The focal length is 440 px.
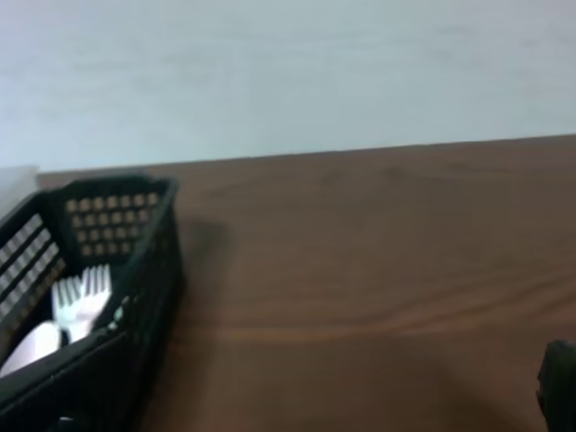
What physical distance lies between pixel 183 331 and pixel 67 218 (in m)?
0.153

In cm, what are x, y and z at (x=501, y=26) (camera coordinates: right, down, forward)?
(26.6, -23.7, 51.3)

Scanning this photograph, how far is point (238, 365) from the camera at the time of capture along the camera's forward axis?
1.040ft

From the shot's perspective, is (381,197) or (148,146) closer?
(381,197)

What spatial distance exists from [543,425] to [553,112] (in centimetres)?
47.0

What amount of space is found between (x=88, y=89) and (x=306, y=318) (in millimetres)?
443

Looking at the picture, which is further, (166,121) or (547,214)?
(166,121)

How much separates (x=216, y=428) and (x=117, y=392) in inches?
8.01

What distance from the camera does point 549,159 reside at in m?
0.521

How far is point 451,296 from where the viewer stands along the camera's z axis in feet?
1.125

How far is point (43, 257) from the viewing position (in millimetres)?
393

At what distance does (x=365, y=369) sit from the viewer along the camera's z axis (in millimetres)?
297

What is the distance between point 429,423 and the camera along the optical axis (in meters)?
0.256

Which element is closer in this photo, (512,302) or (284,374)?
(284,374)

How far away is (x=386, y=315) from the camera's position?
0.337 m

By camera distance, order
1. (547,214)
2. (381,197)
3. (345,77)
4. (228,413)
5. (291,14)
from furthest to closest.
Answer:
(345,77) > (291,14) > (381,197) > (547,214) > (228,413)

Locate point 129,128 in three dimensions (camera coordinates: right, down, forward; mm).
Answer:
(-214, -120, 619)

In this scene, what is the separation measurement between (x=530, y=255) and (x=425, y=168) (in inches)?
7.76

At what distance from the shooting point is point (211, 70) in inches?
22.40

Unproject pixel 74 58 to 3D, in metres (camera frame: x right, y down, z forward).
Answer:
(-0.266, -0.199, 0.574)

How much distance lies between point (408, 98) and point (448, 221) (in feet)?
0.697

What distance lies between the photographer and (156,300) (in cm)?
34.1

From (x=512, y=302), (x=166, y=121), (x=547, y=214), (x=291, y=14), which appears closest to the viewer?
(x=512, y=302)
